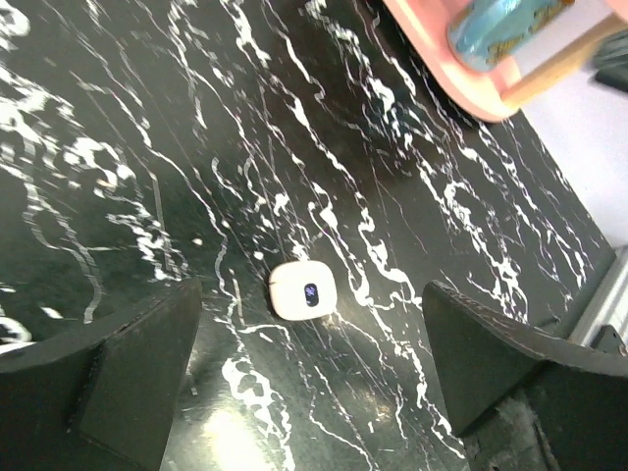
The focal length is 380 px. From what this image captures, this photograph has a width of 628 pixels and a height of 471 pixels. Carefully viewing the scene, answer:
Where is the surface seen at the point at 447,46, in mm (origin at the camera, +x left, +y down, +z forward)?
(-167, -242, 477)

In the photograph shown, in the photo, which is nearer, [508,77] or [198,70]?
[198,70]

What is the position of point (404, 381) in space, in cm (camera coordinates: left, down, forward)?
(-7.9, 12.5, 33.7)

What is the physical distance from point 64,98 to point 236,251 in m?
0.168

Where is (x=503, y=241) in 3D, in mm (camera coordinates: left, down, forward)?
(-230, 3, 464)

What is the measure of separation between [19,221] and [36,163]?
0.140 feet

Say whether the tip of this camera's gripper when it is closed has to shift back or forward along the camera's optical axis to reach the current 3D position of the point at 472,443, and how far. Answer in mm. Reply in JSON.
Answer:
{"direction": "back", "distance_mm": 47}

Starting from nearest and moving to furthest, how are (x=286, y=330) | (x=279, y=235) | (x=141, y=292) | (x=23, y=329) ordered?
(x=23, y=329) → (x=141, y=292) → (x=286, y=330) → (x=279, y=235)

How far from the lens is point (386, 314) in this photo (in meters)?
0.350

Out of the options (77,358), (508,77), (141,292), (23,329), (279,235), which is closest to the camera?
(77,358)

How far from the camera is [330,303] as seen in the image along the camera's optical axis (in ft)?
0.989

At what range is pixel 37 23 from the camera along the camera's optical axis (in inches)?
11.21

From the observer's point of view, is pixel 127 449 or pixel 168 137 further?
pixel 168 137

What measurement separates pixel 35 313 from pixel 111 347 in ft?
0.634

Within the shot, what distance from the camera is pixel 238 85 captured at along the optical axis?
35.3 cm

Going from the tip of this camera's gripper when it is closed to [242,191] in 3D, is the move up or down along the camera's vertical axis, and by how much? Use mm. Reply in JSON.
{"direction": "up", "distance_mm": 59}

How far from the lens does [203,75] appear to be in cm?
33.9

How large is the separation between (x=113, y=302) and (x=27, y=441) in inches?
8.14

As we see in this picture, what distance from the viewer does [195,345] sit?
266mm

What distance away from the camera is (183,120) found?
0.316 metres

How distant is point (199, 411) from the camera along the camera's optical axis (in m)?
0.255

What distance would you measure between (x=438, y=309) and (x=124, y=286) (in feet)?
0.699

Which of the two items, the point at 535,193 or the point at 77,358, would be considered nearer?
the point at 77,358

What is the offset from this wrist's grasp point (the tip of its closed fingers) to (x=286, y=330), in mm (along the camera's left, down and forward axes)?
(21, 52, 152)

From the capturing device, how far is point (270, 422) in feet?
0.898

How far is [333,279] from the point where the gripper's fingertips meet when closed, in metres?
0.164

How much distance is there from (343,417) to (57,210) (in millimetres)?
256
